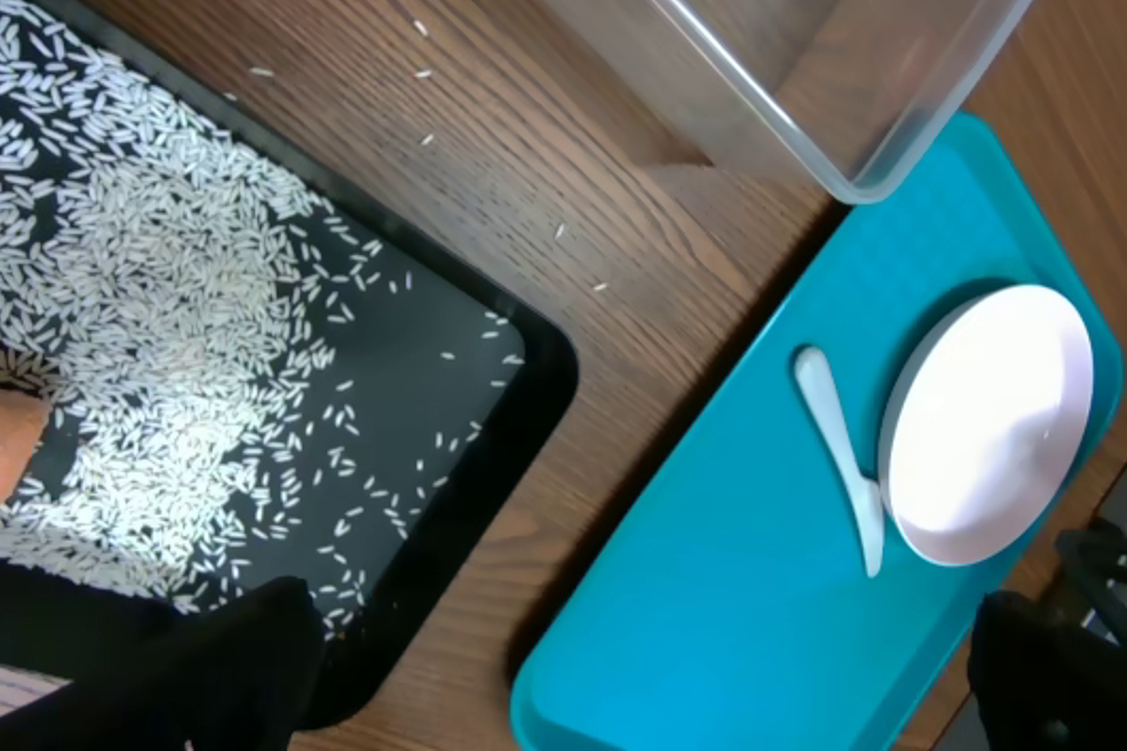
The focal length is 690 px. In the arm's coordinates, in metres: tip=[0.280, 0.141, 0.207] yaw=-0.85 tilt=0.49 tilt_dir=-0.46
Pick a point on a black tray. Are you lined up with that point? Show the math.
Black tray: at (64, 626)
Going straight down, the gripper lands at: (410, 323)
Error right in the image ≈ -0.125 m
Error up in the image ≈ -0.092 m
Image right, in the arm's axes = (cos(yaw), sin(yaw)) = (cos(-0.85), sin(-0.85)) = (0.660, -0.751)
Image up, in the arm's axes = (-sin(yaw), cos(yaw)) = (0.751, 0.660)
Move = error right * image right + error up * image up = -0.125 * (0.660, -0.751) + (-0.092) * (0.751, 0.660) = (-0.152, 0.033) m
New position = tip + move = (0.280, 0.141) + (-0.152, 0.033) = (0.128, 0.174) m
Distance to move = sqrt((-0.152)^2 + 0.033^2) = 0.156 m
Lined up (within 0.02 m)? 0.156 >= 0.02, so no
